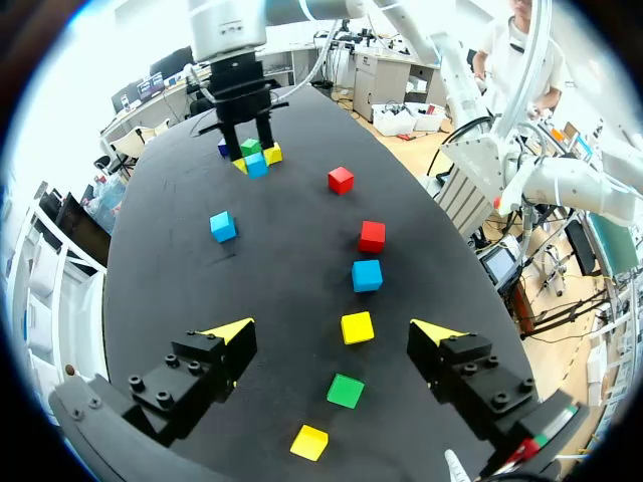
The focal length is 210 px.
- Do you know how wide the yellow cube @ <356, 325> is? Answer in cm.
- About 3.4 centimeters, judging by the image.
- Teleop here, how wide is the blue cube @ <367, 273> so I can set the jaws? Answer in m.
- 0.034 meters
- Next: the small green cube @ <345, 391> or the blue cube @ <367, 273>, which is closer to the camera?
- The small green cube is in front.
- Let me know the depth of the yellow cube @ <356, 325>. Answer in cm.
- Approximately 21.4 centimeters.
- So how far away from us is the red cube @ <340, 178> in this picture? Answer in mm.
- Estimated at 323 millimeters.
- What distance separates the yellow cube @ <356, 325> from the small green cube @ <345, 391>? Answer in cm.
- approx 7.3 centimeters
